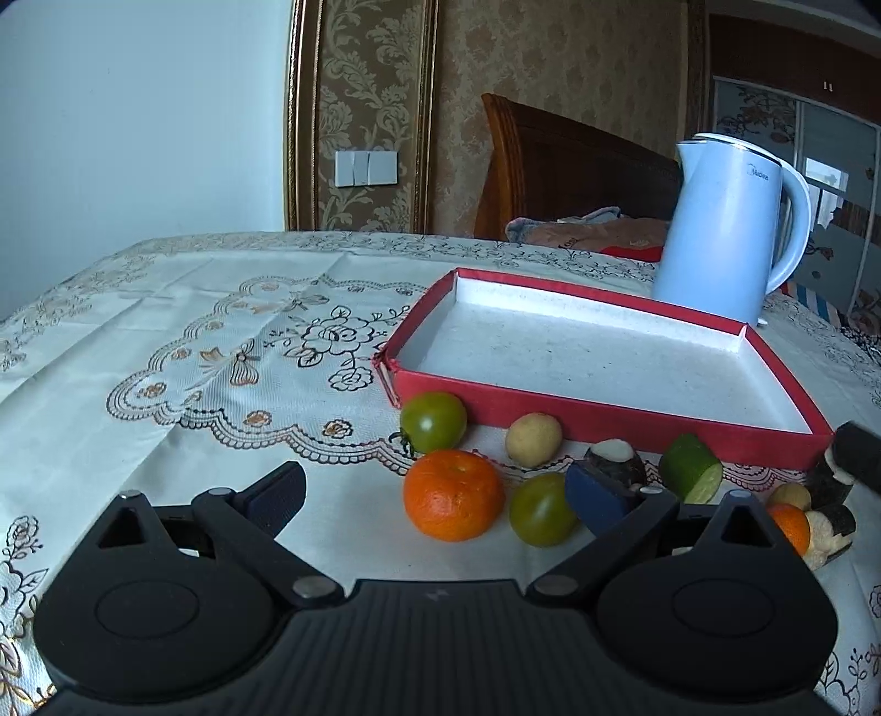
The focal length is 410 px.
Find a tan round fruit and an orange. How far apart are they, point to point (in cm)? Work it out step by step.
Tan round fruit: pixel (533, 438), depth ≈ 20.0 cm
Orange: pixel (454, 493), depth ≈ 15.9 cm
Gap across the image ≈ 4.4 cm
Depth gap = 20.0 - 15.9 = 4.1 cm
Straight-line distance = √(gap across the image² + depth gap²) = √(4.4² + 4.1²) = 6.0 cm
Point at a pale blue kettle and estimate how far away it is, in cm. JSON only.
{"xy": [717, 257], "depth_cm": 36.5}
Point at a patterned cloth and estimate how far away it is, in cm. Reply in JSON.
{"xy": [185, 366], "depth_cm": 27.4}
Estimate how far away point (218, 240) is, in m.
0.61
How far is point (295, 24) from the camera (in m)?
0.63
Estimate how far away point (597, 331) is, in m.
0.36
